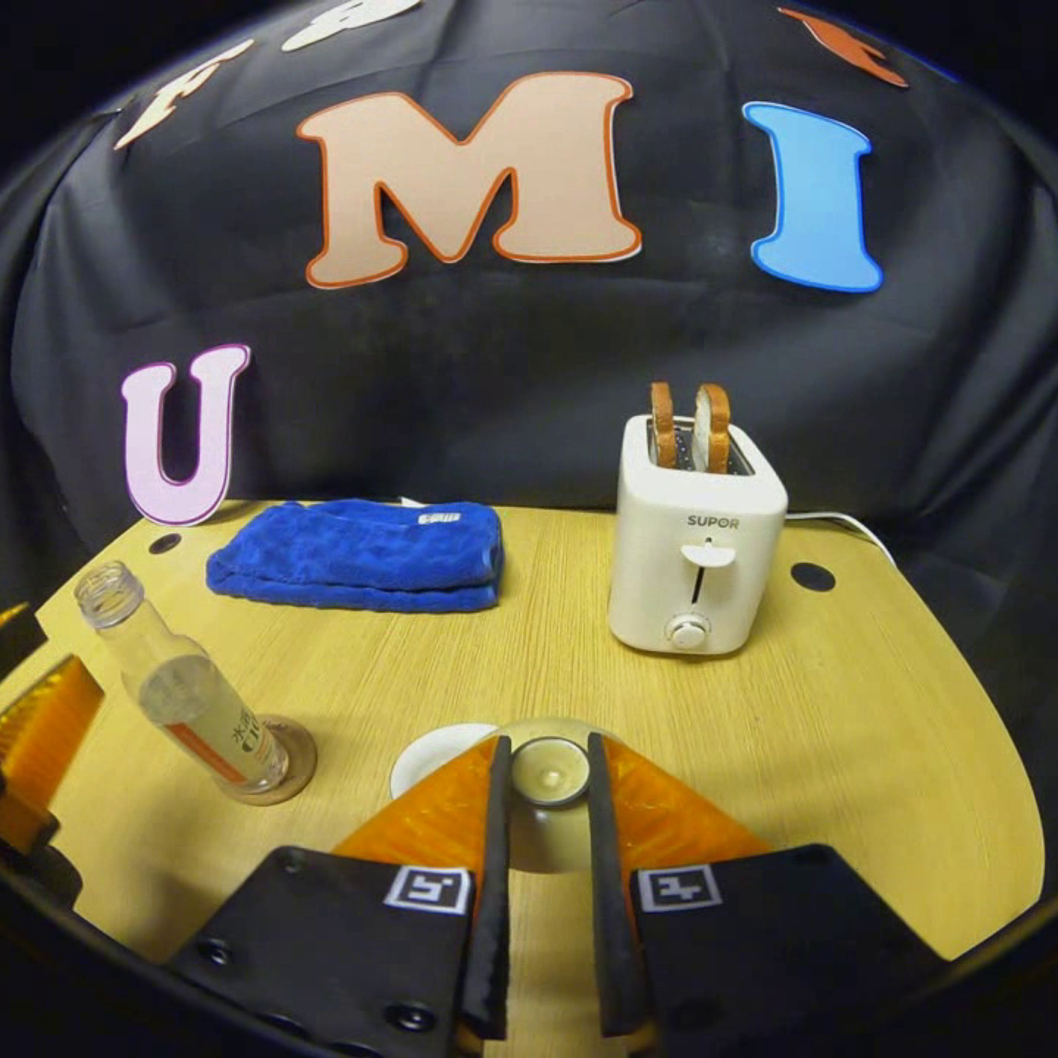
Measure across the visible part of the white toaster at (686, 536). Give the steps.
Actual span ≈ 12.1 cm
Edges: (615, 529), (776, 545)
Span in pixels = √((776 − 615)² + (545 − 529)²) = 162 px
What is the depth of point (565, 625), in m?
0.43
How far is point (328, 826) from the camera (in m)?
0.23
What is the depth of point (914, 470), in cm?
47.9
